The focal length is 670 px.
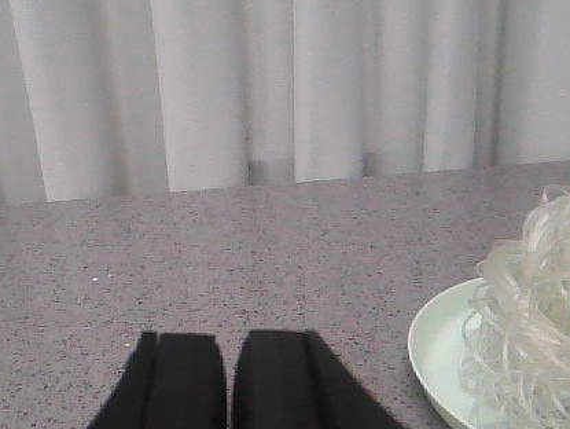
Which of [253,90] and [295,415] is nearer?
[295,415]

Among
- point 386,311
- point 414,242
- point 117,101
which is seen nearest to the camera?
point 386,311

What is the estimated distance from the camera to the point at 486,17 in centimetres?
69.1

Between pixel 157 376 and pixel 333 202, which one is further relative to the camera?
pixel 333 202

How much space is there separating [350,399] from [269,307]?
0.39 m

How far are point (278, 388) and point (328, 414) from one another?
0.01 meters

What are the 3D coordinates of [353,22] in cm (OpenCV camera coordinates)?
(6.7, -18.9, 67.6)

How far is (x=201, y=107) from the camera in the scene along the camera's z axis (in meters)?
0.69

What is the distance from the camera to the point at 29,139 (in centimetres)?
70.9

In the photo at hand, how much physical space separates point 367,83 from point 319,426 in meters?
0.64

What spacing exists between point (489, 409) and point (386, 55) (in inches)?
16.78

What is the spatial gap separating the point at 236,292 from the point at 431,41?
34.8 centimetres

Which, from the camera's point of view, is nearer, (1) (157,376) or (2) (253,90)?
(1) (157,376)

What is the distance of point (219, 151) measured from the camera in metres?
0.71

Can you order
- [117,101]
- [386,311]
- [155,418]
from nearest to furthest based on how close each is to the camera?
[155,418] → [386,311] → [117,101]

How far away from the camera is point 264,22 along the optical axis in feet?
2.24

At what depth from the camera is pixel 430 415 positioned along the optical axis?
364mm

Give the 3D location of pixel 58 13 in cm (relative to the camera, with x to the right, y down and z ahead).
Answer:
(-22.0, -19.5, 64.4)

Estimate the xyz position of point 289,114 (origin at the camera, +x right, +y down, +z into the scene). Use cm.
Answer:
(0.4, -10.6, 72.4)

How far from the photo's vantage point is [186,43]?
65.8cm

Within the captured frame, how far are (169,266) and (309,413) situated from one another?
46.6 cm

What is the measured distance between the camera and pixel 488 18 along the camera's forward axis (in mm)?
692

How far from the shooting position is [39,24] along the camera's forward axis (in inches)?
25.14
